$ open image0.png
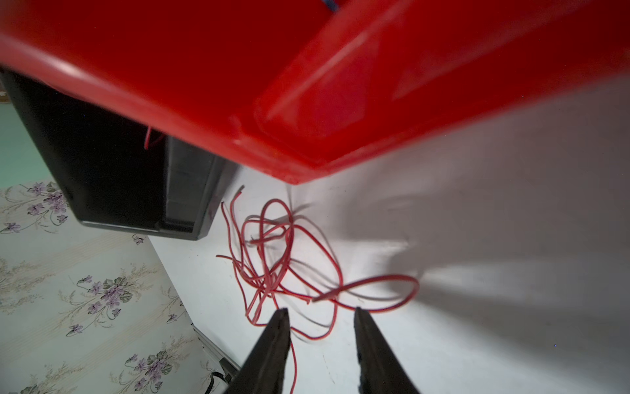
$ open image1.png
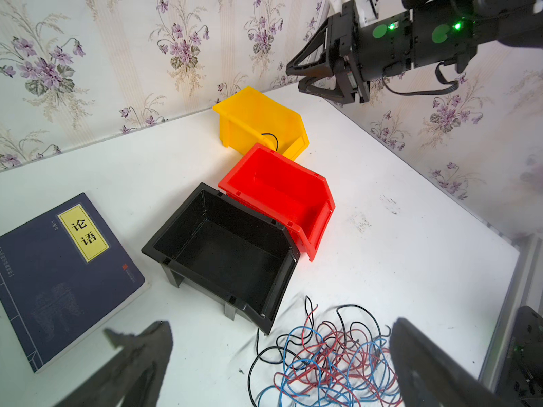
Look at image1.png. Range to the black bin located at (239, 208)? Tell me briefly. It's roughly 13.1 inches from the lens.
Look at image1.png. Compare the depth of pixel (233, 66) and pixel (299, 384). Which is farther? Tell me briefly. Pixel (233, 66) is deeper.
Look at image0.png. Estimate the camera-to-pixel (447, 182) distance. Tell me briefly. That's 2.8 inches.
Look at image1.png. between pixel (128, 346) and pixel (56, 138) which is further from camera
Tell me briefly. Pixel (56, 138) is deeper.
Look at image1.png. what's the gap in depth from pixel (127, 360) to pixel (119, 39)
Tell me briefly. It's 12.6 inches deeper.
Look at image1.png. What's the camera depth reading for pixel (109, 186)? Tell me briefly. Its depth is about 15.9 inches.
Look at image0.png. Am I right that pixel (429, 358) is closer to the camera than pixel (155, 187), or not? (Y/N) Y
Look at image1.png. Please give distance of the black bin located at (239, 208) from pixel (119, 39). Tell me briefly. That's roughly 13.6 inches.
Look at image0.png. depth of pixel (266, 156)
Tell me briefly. Pixel (266, 156) sits about 2.0 inches away.
